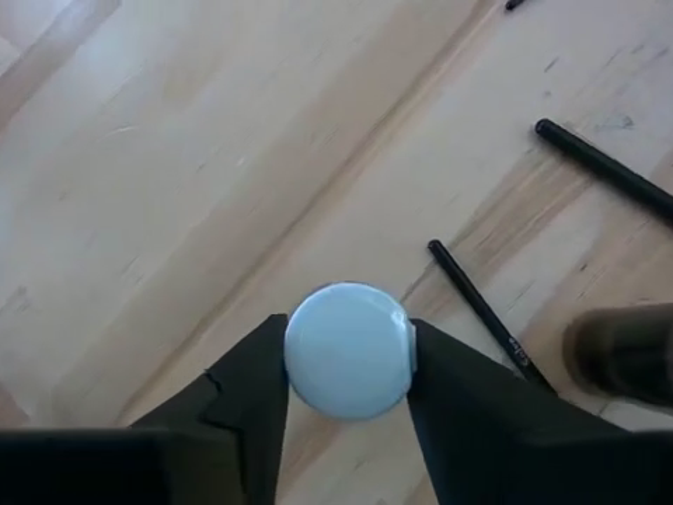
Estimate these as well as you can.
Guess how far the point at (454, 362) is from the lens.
The range from the camera to the point at (454, 362) is 0.081 metres.
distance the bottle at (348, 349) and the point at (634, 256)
The estimated distance from the point at (634, 256) to the bottle at (348, 349) is 0.155 metres.
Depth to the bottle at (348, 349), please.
Looking through the camera, the bottle at (348, 349) is about 0.091 metres away.
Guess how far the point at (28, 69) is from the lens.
The camera is separated from the point at (28, 69) by 0.210 metres.
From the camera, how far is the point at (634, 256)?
From where the picture was taken, the point at (634, 256) is about 0.191 metres away.
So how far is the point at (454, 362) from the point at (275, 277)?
The 3D distance between the point at (454, 362) and the point at (275, 277) comes to 0.121 metres.
